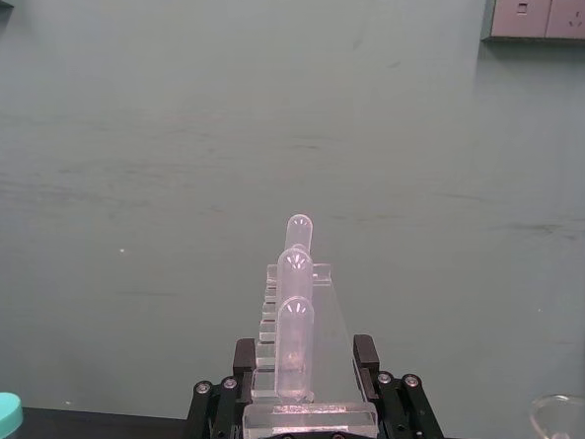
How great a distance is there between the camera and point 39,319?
78.3cm

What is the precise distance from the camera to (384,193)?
70.2 cm

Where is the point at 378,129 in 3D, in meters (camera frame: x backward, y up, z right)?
(-0.678, 0.157, 0.150)

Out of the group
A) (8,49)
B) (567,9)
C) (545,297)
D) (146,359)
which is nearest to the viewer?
(567,9)

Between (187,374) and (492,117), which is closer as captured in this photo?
(492,117)

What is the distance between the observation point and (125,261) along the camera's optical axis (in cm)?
75.2

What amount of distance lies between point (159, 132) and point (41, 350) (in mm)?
527

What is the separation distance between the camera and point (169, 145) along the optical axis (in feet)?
2.288

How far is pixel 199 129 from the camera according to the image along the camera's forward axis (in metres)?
0.688

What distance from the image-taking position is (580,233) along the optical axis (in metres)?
0.704

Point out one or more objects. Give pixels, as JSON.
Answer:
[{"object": "stand", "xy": [331, 350]}]

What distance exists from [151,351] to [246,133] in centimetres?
48.8

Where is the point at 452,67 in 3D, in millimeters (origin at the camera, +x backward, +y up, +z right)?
(-657, 258, 271)

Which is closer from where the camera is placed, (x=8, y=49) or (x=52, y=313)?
(x=8, y=49)

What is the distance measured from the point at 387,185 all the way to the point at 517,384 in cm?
50.2

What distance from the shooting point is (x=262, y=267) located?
29.44 inches

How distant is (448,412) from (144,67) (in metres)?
0.906

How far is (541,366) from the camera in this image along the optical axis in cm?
78.2
